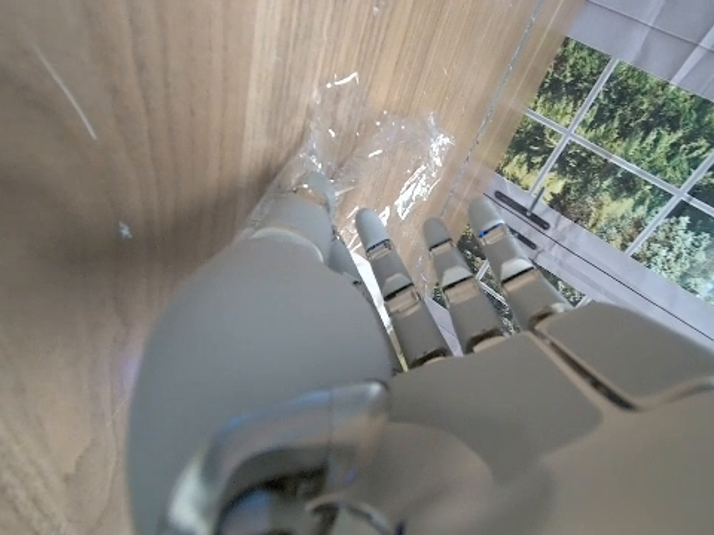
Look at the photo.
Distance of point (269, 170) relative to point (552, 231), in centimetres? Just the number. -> 63
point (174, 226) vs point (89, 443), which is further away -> point (89, 443)
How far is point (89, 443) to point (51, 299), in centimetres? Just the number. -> 8
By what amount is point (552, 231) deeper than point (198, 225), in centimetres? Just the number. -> 48
